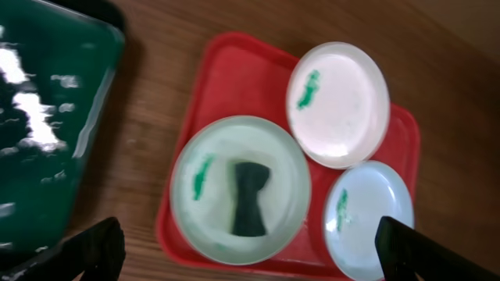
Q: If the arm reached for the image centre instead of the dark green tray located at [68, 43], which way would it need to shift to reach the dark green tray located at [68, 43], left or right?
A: Left
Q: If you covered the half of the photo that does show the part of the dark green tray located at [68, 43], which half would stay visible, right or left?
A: Right
